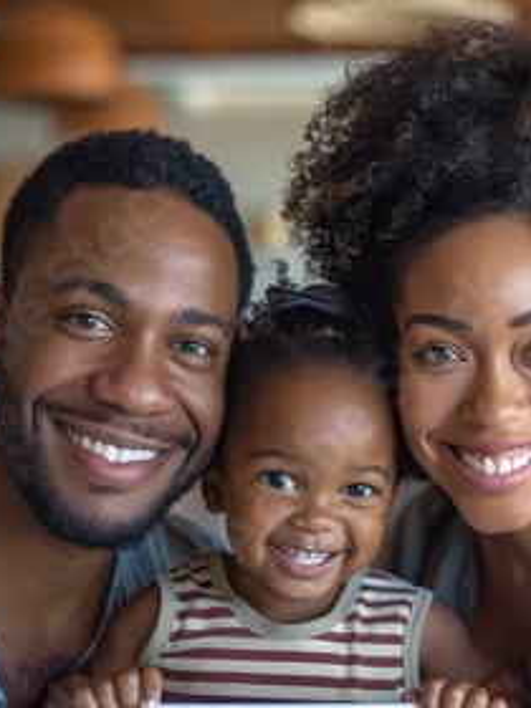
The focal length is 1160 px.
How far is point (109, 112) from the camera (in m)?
4.02
